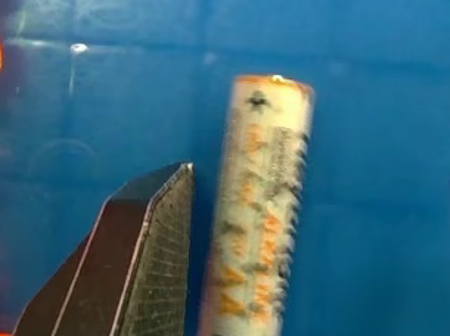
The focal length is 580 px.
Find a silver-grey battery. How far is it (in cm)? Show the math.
Pixel: (258, 224)
Edges: (216, 213), (295, 225)
Size in pixels = √((295 - 216)² + (225 - 213)²) = 80 px
True size ≈ 1.4 cm
Depth = focal length × true size / size in pixels = 580 × 1.4 / 80 = 10.2 cm
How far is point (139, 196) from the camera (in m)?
0.09
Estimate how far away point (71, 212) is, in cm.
11.1
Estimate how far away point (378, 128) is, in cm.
11.4
